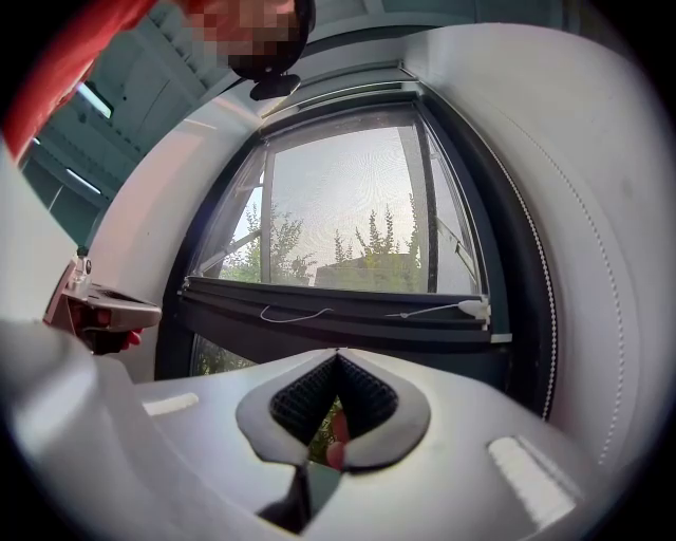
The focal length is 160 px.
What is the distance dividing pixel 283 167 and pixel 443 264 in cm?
75.0

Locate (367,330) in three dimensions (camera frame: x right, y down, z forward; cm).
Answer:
(3.6, 7.1, 19.0)

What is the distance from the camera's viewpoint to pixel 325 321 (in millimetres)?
207

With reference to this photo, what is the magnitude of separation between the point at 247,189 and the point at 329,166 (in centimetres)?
34.8

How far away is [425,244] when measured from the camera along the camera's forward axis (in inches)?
19.56

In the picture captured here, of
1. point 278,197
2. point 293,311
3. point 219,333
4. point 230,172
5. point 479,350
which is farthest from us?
point 278,197

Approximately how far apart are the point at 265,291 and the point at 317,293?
0.317 ft

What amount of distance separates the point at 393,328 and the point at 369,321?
1.20 inches

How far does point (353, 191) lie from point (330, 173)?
0.129m

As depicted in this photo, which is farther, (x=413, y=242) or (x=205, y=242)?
(x=413, y=242)

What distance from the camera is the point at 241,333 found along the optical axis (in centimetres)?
25.0

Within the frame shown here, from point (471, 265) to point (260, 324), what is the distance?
0.377 m

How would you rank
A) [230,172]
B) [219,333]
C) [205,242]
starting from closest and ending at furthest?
[219,333], [205,242], [230,172]

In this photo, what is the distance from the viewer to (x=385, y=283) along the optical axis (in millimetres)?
550

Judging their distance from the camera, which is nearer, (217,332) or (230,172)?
(217,332)

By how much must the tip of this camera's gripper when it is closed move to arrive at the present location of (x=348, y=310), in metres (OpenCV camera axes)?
(0.020, -0.004, 0.099)

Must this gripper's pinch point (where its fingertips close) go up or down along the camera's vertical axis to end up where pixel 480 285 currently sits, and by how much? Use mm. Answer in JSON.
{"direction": "up", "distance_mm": 35}

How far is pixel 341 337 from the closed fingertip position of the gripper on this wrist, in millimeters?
96

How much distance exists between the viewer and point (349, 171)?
55.9cm

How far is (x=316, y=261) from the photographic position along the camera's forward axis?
2.031 ft

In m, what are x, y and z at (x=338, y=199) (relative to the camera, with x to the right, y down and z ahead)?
(0.003, -0.278, 0.578)

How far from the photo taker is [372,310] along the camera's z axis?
198 millimetres

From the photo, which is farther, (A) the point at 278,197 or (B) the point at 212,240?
(A) the point at 278,197

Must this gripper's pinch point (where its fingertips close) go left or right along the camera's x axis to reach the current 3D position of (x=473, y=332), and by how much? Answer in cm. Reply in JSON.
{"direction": "right", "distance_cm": 16.9}

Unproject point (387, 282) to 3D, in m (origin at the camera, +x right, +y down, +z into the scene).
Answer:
(0.173, 0.035, 0.548)

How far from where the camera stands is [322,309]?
8.46 inches

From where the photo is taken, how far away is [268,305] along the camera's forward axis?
0.794ft
